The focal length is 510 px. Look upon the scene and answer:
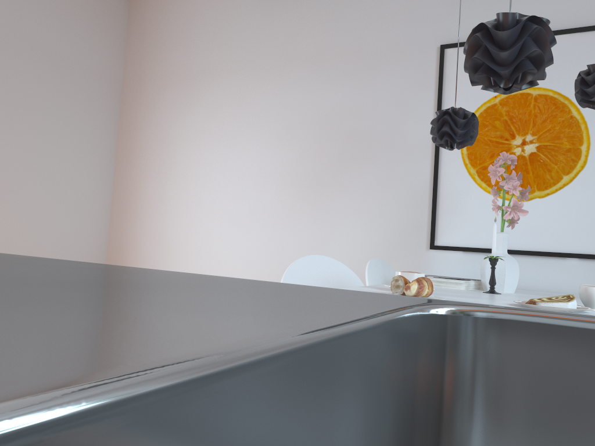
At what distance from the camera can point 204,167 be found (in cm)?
333

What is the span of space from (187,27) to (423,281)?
273 cm

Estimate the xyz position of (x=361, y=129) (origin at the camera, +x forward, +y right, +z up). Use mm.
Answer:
(2832, 435, 485)

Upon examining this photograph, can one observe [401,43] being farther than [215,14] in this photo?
No

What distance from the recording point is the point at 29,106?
311 centimetres

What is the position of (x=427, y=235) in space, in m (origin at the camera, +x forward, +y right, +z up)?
(2.61, 0.74, -0.09)

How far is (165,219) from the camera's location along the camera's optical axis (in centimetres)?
345

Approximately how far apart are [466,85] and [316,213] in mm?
1022

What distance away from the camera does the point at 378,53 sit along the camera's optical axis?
9.26 feet

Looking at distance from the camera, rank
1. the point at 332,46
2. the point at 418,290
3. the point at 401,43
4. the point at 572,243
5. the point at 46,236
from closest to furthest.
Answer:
1. the point at 418,290
2. the point at 572,243
3. the point at 401,43
4. the point at 332,46
5. the point at 46,236

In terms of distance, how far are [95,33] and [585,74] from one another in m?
3.02

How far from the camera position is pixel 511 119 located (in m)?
2.46

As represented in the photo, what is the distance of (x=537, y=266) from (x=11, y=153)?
2900mm

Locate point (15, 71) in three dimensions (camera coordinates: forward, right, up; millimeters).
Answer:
(3029, -1565, 860)

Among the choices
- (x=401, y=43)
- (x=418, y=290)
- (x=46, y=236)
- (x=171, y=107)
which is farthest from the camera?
(x=171, y=107)

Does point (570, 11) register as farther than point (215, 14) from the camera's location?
No

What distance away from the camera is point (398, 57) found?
2767 mm

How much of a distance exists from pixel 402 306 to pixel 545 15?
2727mm

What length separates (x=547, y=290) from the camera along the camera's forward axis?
91.9 inches

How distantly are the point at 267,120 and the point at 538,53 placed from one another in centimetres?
169

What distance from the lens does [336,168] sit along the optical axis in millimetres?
2883

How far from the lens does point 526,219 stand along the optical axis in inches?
94.1
